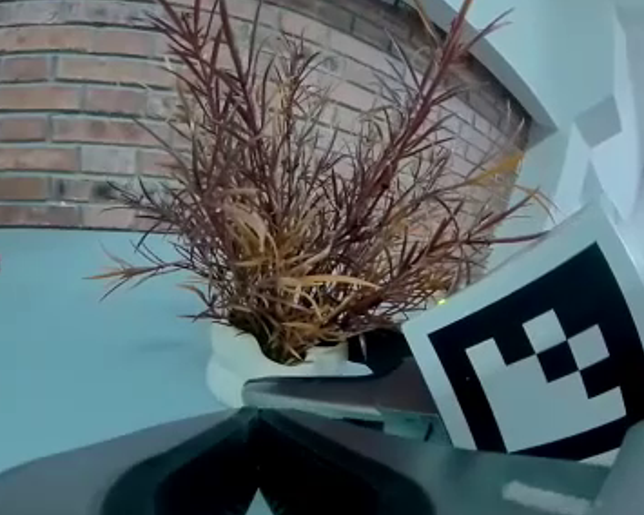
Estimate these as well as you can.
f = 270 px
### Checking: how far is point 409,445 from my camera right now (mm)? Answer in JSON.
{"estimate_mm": 76}

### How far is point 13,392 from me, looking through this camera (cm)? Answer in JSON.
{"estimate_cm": 10.9}

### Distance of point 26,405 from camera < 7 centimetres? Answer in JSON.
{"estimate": false}

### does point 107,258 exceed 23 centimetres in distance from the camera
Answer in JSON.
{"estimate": true}

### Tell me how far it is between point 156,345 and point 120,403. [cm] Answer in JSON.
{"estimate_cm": 7.7}

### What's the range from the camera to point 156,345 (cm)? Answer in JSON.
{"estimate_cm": 22.5}

